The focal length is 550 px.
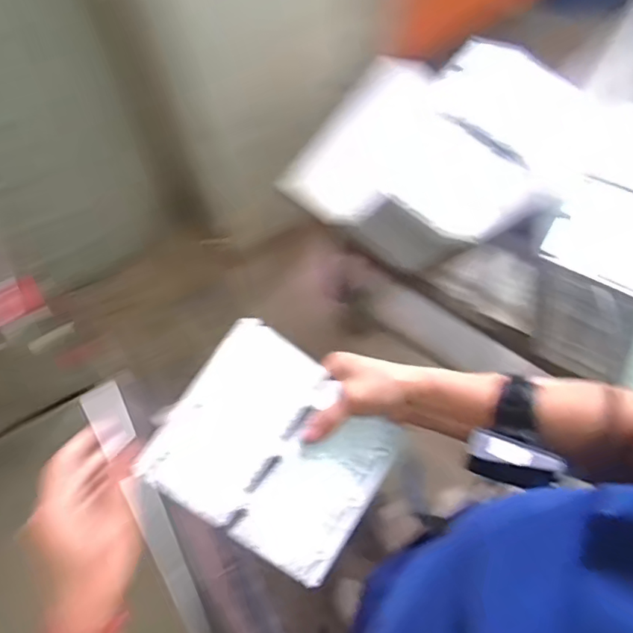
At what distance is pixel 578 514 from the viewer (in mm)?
258

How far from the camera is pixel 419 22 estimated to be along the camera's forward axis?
1.79 meters

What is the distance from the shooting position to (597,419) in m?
0.43

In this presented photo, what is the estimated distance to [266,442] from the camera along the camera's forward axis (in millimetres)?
475

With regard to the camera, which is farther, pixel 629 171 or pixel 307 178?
pixel 307 178

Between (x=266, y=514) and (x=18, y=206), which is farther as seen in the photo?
(x=18, y=206)

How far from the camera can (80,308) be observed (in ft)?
3.57

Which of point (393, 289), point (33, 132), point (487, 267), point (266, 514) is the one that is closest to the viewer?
point (266, 514)

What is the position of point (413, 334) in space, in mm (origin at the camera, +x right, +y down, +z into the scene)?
(228, 41, 1278)

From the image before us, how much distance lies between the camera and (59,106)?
1026 millimetres

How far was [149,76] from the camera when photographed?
1.14 meters

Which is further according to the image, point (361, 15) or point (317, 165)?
point (317, 165)

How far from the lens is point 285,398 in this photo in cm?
48.5

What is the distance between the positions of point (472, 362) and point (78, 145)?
0.93 m

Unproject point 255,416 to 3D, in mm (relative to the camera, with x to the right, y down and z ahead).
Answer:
(-53, 87, 476)

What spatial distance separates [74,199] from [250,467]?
32.20 inches

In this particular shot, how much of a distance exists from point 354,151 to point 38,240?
0.63 metres

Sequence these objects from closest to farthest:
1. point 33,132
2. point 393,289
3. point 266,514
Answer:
point 266,514
point 33,132
point 393,289

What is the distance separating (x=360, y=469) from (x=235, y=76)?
32.37 inches

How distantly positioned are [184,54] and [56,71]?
0.24 m

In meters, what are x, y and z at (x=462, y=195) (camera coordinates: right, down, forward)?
(0.254, -0.211, 0.949)

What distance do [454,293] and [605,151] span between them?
350mm

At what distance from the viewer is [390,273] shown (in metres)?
1.15
